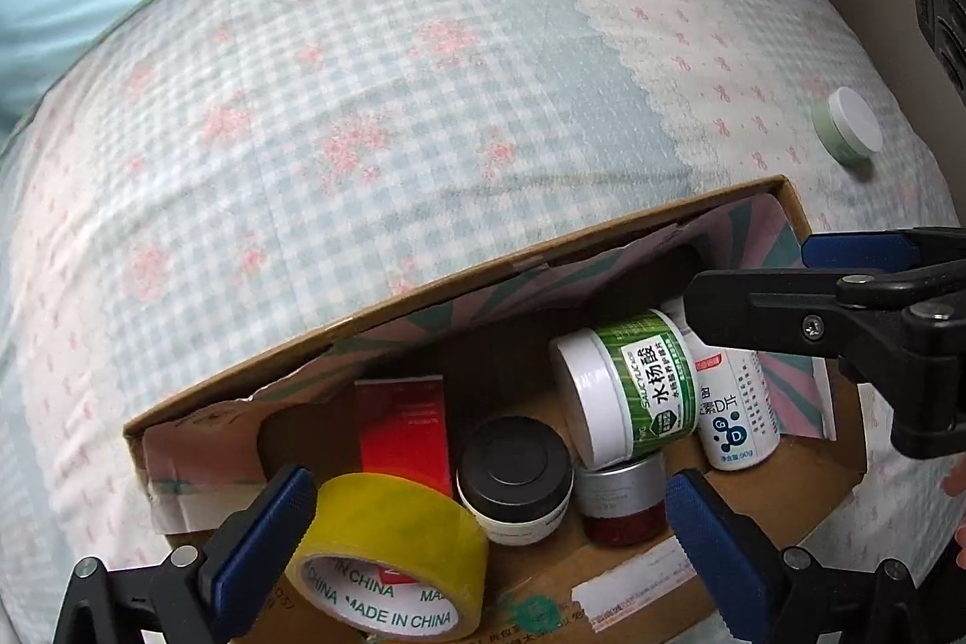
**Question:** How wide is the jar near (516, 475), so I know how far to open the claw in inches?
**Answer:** 2.1 inches

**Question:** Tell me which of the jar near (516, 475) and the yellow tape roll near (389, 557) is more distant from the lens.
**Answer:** the jar

